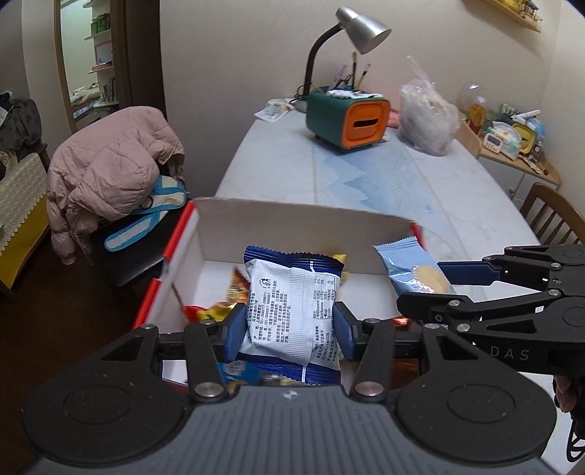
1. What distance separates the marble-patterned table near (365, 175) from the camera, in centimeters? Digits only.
58.9
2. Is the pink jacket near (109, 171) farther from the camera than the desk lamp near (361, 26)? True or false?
True.
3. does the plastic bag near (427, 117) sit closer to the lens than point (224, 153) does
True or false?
True.
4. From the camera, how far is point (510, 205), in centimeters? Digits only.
58.3
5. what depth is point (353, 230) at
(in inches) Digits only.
13.1
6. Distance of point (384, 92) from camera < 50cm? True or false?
False.
